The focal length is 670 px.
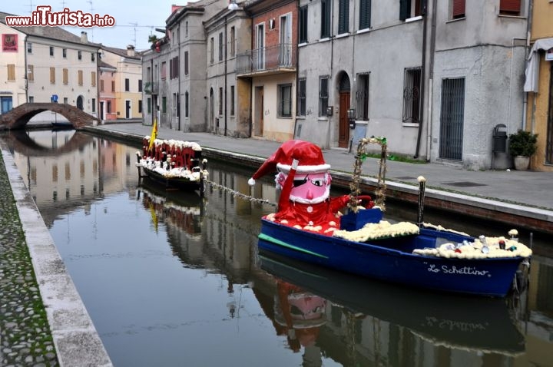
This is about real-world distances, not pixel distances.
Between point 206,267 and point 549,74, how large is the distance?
475 inches

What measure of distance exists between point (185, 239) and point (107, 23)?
1376 inches

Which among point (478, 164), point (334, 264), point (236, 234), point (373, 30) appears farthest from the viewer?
point (373, 30)

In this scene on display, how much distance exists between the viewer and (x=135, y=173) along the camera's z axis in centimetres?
2283

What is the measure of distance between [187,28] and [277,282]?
124ft

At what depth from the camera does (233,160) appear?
24.9 m

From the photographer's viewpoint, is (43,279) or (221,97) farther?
(221,97)

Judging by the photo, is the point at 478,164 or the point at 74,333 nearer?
the point at 74,333

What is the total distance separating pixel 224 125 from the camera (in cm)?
3891

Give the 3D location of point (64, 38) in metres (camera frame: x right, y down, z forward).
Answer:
(-22.68, -15.60, 71.44)

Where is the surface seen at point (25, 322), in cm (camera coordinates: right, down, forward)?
(-226, 125, 601)

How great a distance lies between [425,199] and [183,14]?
3391cm

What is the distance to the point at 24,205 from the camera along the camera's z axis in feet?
40.4

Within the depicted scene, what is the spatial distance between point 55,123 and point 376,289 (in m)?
58.3

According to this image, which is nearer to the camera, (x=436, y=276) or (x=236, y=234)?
(x=436, y=276)

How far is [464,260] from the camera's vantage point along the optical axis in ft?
25.0

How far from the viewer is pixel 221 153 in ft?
85.5

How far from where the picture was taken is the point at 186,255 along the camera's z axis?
10820mm

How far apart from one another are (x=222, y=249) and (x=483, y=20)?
1085cm

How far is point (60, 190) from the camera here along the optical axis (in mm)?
18141

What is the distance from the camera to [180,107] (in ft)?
157

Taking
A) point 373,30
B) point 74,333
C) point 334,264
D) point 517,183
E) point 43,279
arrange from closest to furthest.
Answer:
point 74,333
point 43,279
point 334,264
point 517,183
point 373,30

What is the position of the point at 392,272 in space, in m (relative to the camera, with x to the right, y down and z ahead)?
(1.47, 1.12, 8.40)
